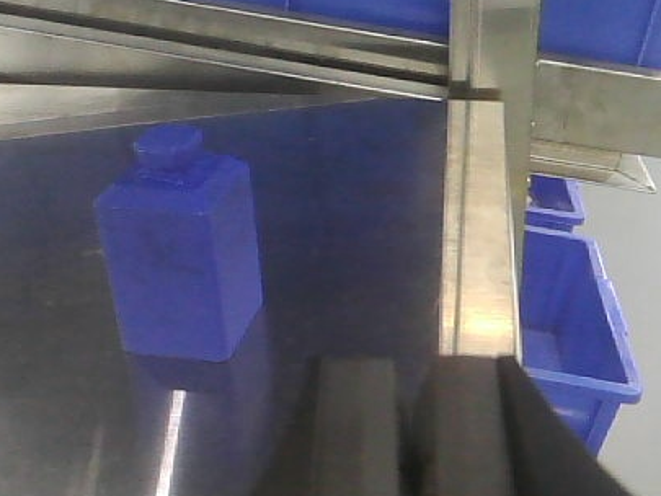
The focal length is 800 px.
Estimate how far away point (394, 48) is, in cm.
63.1
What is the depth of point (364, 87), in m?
0.603
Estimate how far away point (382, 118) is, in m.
0.561
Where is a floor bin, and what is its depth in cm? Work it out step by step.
Position in the image: (576, 318)
Endpoints: (544, 227), (601, 446)
Size in pixels = √((601 - 544)² + (446 - 227)²) = 226 px
Real size ≈ 35.3 cm
Distance from the camera = focal length · real size / size in pixels = 800 · 35.3 / 226 = 125.0 cm
